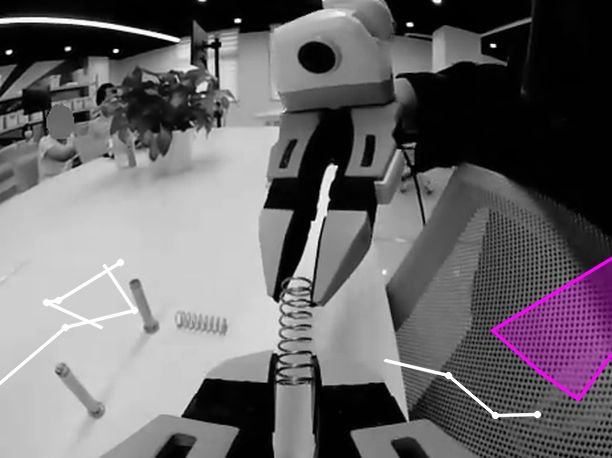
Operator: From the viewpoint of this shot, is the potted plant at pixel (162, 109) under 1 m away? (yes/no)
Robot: Yes.
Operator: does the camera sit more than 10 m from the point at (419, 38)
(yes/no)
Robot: No.
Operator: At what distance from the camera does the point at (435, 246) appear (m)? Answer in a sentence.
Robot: Looking through the camera, the point at (435, 246) is about 0.28 m away.
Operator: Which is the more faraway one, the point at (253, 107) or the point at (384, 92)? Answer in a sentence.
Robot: Out of the point at (253, 107) and the point at (384, 92), the one further from the camera is the point at (253, 107).
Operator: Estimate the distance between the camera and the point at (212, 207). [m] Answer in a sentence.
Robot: In camera coordinates, the point at (212, 207) has a depth of 0.52 m.
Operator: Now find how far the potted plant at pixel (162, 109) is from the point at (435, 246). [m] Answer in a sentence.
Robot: The potted plant at pixel (162, 109) lies at a distance from the point at (435, 246) of about 0.70 m.
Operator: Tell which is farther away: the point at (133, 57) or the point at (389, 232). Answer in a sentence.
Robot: Of the point at (133, 57) and the point at (389, 232), the more distant from the viewpoint is the point at (133, 57).
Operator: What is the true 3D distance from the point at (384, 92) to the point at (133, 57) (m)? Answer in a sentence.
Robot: The point at (384, 92) and the point at (133, 57) sit about 7.32 m from each other.
